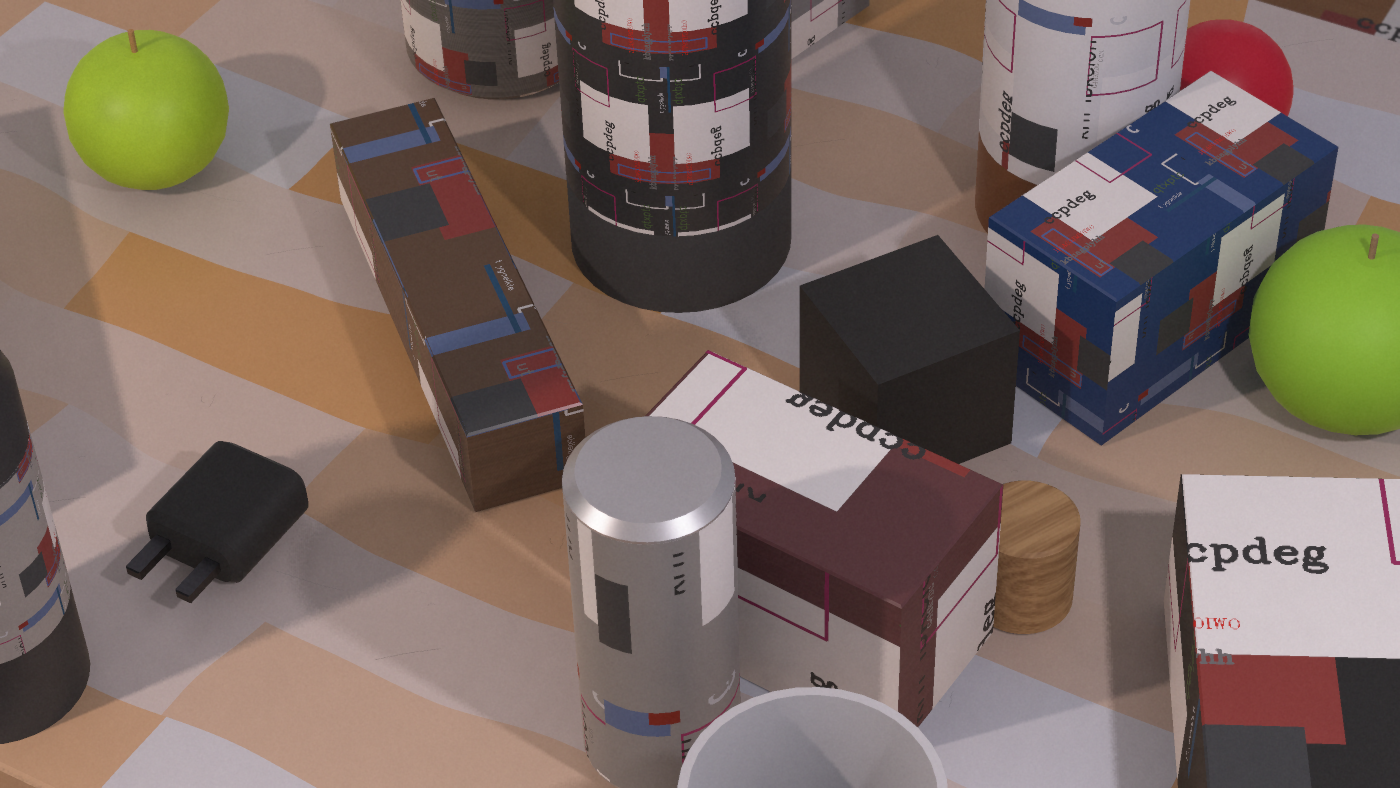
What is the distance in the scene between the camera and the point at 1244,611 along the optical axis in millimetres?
937

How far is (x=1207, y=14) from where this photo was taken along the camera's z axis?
49.67 inches

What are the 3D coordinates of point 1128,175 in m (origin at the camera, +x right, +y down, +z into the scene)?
(0.157, -0.080, 1.076)

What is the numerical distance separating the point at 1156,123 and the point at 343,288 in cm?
32.1

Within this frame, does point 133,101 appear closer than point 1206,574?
No

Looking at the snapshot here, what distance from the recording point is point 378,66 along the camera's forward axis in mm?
1250

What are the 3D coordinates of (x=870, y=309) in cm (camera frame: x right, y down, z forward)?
(6.1, -3.0, 105.2)

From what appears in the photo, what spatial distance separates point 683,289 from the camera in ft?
3.704

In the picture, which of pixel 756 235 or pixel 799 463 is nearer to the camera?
pixel 799 463

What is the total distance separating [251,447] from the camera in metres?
1.092

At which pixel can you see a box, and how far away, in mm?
(846, 543), 948 mm

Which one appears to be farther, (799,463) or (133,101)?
(133,101)

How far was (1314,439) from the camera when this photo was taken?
1082mm

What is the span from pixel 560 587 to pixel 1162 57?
0.298 metres

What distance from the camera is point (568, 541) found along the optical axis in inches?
35.68

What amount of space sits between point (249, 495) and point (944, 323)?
0.255 meters

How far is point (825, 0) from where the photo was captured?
124.3 centimetres

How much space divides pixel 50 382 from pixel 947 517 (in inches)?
14.56
